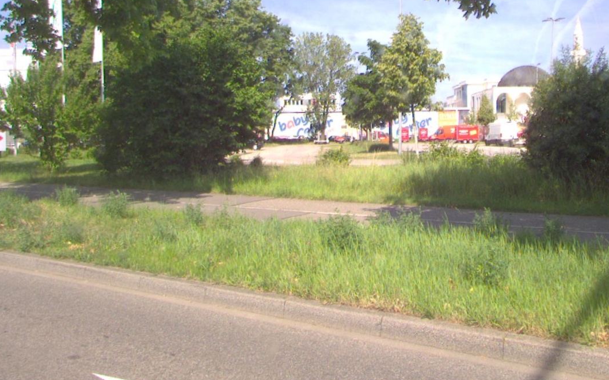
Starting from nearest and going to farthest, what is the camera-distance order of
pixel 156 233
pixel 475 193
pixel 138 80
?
1. pixel 156 233
2. pixel 475 193
3. pixel 138 80

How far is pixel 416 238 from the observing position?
21.3 ft

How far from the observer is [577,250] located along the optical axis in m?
6.68

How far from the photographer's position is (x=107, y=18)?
48.7 ft

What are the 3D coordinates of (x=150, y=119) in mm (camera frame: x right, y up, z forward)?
(-4884, 2176, 18491)

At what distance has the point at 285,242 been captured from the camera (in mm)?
7687

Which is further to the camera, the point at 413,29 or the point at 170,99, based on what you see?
the point at 413,29

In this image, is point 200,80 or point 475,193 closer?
point 475,193

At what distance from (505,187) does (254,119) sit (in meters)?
9.26

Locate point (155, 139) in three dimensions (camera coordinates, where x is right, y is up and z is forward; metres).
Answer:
(-5.07, 1.69, 19.87)

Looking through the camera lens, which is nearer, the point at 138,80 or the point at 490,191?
the point at 490,191

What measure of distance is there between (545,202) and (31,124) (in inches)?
833

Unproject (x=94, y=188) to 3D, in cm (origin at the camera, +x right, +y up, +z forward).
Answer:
(-682, 10, 1929)

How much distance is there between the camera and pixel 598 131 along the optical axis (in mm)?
12150

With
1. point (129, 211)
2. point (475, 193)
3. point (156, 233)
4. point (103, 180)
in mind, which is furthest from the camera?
point (103, 180)

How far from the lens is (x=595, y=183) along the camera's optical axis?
1226 cm

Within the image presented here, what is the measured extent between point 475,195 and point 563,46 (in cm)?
418

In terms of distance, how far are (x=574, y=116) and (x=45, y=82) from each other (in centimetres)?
2120

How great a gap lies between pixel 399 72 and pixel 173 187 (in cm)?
972

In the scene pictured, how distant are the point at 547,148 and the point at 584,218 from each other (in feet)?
8.26

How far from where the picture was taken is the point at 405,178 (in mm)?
14613

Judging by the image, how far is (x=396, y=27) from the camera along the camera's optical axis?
23.1 meters

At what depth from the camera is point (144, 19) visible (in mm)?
15239
